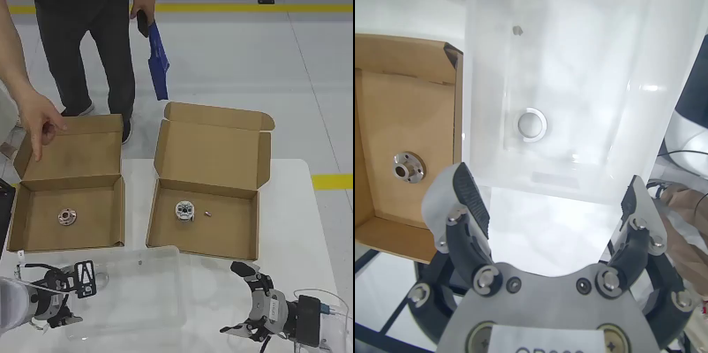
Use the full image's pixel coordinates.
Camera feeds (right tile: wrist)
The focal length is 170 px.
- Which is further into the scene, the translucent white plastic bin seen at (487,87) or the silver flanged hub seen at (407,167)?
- The silver flanged hub.
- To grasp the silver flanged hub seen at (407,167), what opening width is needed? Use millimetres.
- 55 millimetres.
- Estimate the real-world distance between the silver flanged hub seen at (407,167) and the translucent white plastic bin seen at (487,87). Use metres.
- 0.19 metres.
